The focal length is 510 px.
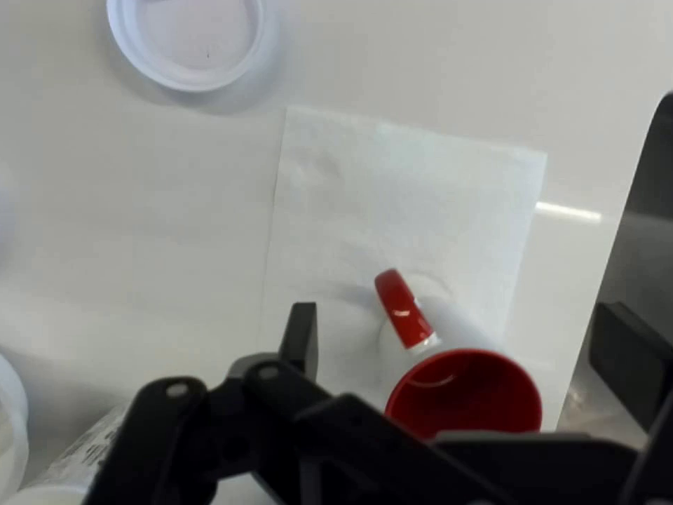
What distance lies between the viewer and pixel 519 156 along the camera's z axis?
347mm

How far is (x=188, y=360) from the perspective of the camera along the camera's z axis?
37.7cm

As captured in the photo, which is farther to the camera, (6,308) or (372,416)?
(6,308)

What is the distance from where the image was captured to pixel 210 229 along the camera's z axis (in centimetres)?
35.6

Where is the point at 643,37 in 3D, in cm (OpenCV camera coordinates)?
(20.4, -14.3, 33.3)

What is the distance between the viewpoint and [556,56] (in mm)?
335

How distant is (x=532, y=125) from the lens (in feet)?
1.12

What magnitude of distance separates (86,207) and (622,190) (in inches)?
14.55

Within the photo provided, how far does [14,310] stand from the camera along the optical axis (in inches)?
14.57

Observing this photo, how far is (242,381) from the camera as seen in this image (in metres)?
0.12

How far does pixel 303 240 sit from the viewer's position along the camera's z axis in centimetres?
35.7

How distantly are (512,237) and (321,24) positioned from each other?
0.19m

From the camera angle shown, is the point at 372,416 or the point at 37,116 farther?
the point at 37,116

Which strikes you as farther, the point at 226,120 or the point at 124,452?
the point at 226,120

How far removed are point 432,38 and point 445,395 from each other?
239mm

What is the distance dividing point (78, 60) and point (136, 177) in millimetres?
79

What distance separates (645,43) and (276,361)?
34.7cm

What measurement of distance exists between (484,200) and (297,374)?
26.8cm

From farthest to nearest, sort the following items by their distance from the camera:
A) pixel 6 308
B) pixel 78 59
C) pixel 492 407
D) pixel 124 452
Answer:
pixel 6 308, pixel 78 59, pixel 492 407, pixel 124 452

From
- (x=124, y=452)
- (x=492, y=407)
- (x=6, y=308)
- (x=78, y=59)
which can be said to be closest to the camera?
(x=124, y=452)

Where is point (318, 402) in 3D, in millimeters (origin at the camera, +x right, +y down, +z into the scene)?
(-3, 29, 101)

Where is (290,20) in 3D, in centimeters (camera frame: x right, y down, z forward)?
(-2.9, -14.8, 33.1)

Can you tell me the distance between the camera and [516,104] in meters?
0.34
